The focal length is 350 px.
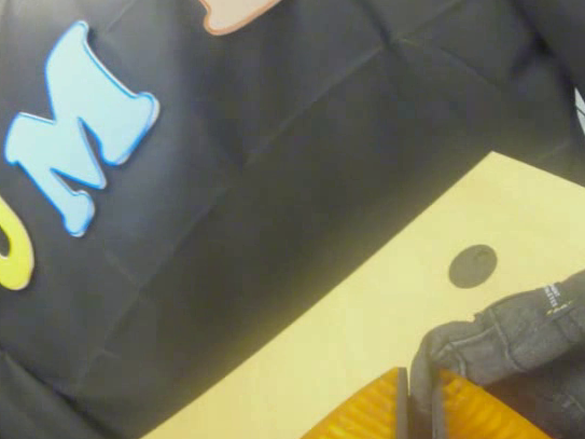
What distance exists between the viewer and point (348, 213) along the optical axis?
592mm

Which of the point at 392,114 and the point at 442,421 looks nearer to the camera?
the point at 442,421

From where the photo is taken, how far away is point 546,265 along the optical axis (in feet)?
0.793

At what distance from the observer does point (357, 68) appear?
1.635 feet

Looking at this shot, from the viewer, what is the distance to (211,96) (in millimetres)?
497

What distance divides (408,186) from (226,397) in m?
0.511

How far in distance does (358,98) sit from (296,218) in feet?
0.775

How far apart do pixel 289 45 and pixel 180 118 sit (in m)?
0.196

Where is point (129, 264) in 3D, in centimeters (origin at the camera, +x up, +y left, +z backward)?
(-7.8, 28.9, -56.4)

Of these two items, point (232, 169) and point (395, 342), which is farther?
point (232, 169)

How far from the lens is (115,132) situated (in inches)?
19.34

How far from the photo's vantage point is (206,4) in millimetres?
432

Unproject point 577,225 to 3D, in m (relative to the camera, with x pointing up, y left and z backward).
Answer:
(-0.001, -0.248, -0.239)

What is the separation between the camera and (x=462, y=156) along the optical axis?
0.567m

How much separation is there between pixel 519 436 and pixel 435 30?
23.26 inches

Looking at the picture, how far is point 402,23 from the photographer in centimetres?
45.9

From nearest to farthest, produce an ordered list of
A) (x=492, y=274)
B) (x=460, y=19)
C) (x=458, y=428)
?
(x=458, y=428) → (x=492, y=274) → (x=460, y=19)
